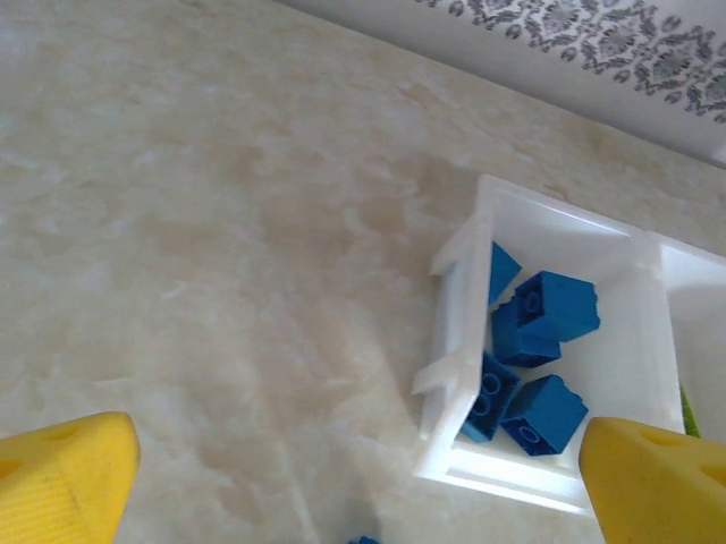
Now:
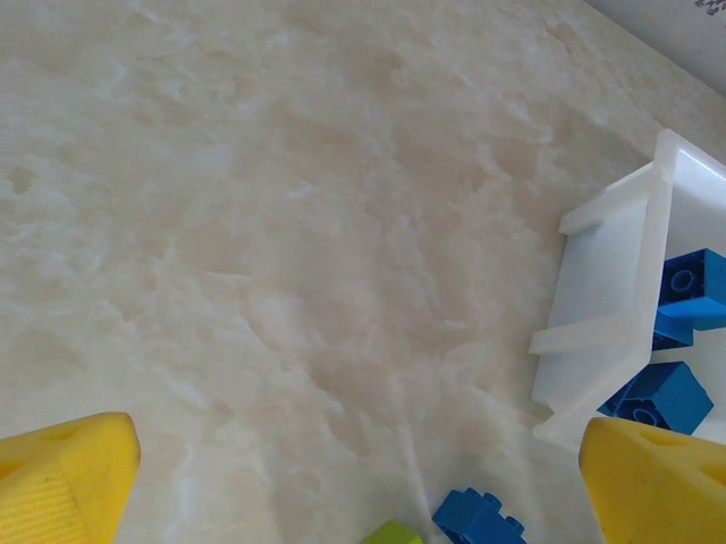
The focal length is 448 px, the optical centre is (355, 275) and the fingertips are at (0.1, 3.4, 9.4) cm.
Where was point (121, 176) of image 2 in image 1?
[5, 311]
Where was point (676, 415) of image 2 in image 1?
[551, 427]
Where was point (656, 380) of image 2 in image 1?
[528, 397]
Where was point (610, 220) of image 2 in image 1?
[461, 259]
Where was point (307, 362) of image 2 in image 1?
[195, 445]
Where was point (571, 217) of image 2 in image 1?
[436, 260]
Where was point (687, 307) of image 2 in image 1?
[540, 325]
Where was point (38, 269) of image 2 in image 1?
out of view
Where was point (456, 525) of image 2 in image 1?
out of view
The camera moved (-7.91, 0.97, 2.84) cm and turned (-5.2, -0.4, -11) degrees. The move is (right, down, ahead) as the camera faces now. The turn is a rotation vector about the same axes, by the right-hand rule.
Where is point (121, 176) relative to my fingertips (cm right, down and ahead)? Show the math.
In image 1: (5, 311)
Lens distortion: small
With the camera's turn undone = (5, 311) rotated by (5.2, 0.4, 11) degrees = (12, 203)
Disparity in x = 12 − 121 = -109 px
Pixels from centre = 12 − 355 = -343 px
Depth = (focal length × move right − pixels from centre × move ahead) ÷ disparity = (448 × (-7.91) − (-343) × 2.84) ÷ (-109) = (-3543.68 − (-974.12)) ÷ (-109) = -2569.56 ÷ (-109) = 23.6 cm
Right of the camera = (x − centre x) × depth ÷ focal length = (121 − 355) × 23.6 ÷ 448 = -12.3 cm
Down from the camera = (y − centre y) × depth ÷ focal length = (176 − 275) × 23.6 ÷ 448 = -5.2 cm
Offset = (right, down, depth) − fingertips = (-12.3, -5.2, 23.6) − (0.1, 3.4, 9.4) = (-12.4, -8.6, 14.2) cm
Between the fingers? no
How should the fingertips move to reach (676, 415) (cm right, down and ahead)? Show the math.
In image 1: (551, 427)
Lens distortion: small
With the camera's turn undone = (551, 427) rotated by (5.2, 0.4, 11) degrees = (521, 417)
Disparity in x = 521 − 676 = -155 px
Pixels from centre = 521 − 355 = 166 px
Depth = (focal length × move right − pixels from centre × move ahead) ÷ disparity = (448 × (-7.91) − 166 × 2.84) ÷ (-155) = (-3543.68 − 471.44) ÷ (-155) = -4015.12 ÷ (-155) = 25.9 cm
Right of the camera ≈ 18.9 cm
Down from the camera ≈ 8.2 cm
Offset = (right, down, depth) − fingertips = (18.9, 8.2, 25.9) − (0.1, 3.4, 9.4) = (18.8, 4.8, 16.5) cm
Between the fingers? no
